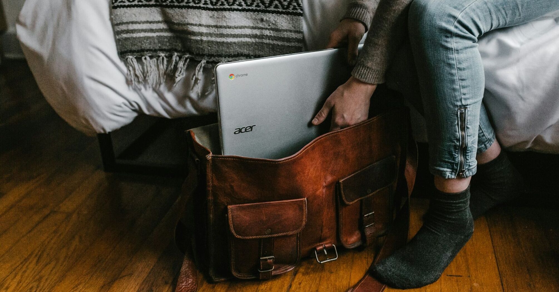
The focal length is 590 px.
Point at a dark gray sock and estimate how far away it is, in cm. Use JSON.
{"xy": [430, 244], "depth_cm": 122.8}
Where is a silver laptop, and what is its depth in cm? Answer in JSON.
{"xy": [275, 101], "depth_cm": 117.7}
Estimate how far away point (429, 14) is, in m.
1.106
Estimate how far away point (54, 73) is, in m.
1.341
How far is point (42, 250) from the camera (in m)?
1.326
